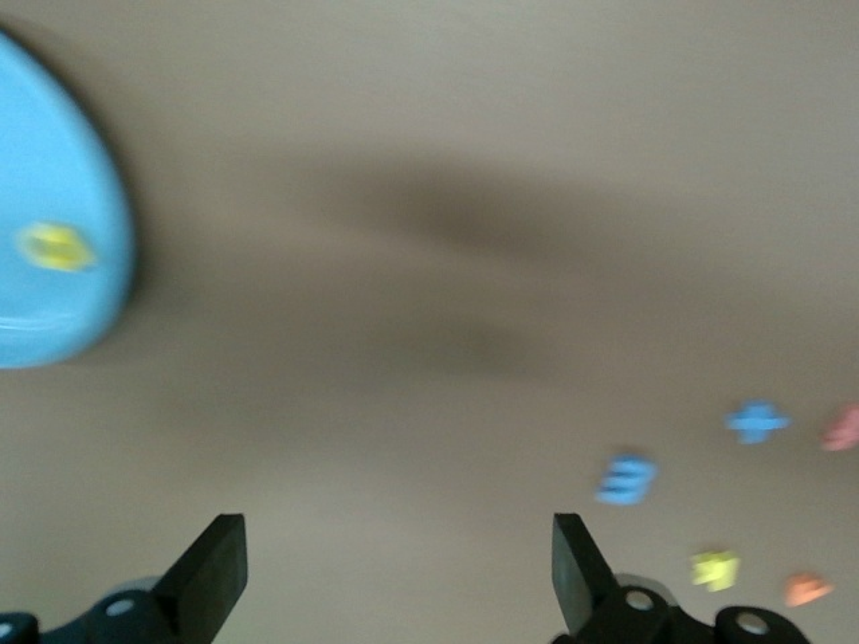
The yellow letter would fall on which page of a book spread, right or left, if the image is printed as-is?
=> Left.
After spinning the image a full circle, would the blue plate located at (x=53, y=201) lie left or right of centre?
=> Left.
